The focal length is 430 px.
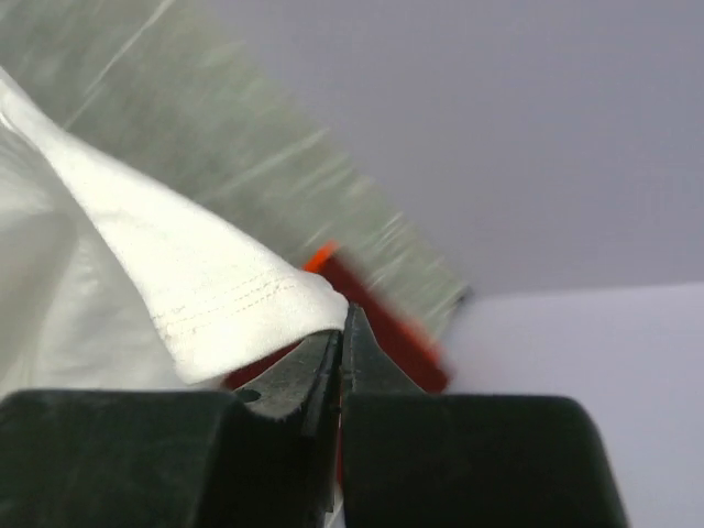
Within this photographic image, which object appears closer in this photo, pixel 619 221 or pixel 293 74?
pixel 619 221

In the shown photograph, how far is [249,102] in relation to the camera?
0.541 metres

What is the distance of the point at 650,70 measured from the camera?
0.335 m

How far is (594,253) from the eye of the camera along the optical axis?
508 millimetres

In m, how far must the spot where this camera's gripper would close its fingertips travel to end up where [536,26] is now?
0.335

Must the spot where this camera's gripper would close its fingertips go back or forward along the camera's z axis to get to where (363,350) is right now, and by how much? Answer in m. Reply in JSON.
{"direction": "back", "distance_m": 0.048}

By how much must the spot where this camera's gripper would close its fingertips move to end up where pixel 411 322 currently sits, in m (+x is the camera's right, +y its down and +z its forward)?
(0.080, 0.071, 0.482)

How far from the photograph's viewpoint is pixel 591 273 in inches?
21.14

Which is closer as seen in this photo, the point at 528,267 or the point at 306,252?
the point at 306,252

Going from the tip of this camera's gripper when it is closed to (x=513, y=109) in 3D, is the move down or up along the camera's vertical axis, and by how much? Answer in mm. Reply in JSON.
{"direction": "up", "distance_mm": 170}

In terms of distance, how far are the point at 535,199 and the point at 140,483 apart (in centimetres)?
52.7

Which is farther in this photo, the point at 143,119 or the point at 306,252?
the point at 306,252

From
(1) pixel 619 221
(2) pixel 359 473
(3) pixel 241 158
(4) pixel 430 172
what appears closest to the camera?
(2) pixel 359 473

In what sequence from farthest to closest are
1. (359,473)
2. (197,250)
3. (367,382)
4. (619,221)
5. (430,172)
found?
(430,172) → (619,221) → (197,250) → (367,382) → (359,473)

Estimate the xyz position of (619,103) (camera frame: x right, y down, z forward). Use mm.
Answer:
(222, -135, 367)

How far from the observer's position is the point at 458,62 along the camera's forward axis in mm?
423

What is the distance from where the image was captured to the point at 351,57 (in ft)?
1.618

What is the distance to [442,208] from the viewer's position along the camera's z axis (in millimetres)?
611

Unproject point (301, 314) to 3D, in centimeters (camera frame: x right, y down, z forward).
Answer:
(-1.8, 1.6, 13.2)

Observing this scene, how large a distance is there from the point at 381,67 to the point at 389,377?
46.3 cm

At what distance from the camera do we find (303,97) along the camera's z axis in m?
0.580

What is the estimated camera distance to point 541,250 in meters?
0.559

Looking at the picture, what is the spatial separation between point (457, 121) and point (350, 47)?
146 mm

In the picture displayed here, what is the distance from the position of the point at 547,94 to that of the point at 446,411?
43.2cm

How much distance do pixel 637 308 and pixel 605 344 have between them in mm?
55

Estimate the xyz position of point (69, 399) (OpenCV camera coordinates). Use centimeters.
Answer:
(-2.3, 1.1, 3.4)

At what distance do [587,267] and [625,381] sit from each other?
0.152 m
